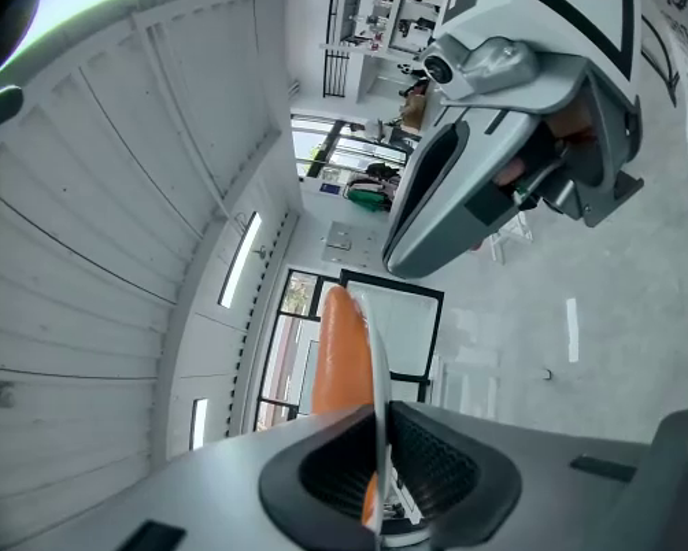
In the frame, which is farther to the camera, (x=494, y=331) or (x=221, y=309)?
(x=221, y=309)

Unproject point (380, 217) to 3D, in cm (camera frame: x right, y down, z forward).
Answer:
(82.4, -138.3, 478.4)

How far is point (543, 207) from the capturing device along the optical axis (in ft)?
3.556

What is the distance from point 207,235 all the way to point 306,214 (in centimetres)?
289.5

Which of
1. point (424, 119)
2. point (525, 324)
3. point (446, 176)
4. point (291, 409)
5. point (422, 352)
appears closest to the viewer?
point (446, 176)

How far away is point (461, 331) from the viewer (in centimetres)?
193.5

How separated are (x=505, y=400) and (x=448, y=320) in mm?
1361

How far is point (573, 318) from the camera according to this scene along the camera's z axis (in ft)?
2.332

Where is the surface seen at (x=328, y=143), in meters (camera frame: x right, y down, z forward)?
(-0.608, -4.252, 6.283)

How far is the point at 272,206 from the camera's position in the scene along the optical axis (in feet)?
12.488

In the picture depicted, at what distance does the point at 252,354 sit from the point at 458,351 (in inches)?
129.76

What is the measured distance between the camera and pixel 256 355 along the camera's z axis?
11.624 feet

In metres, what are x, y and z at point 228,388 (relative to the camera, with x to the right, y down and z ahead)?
(-1.966, 1.771, 2.951)

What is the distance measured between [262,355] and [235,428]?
1395 millimetres

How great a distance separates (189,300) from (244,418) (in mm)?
2630

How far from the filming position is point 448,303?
2382 millimetres

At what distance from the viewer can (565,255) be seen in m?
0.848

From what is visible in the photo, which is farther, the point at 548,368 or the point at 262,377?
the point at 262,377

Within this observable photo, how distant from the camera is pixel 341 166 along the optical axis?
19.073ft

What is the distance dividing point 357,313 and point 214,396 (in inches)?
138.33

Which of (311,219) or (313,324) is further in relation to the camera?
(311,219)

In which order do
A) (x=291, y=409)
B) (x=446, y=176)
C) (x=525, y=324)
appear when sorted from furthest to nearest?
(x=291, y=409)
(x=525, y=324)
(x=446, y=176)

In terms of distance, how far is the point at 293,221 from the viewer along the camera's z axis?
4.624 m
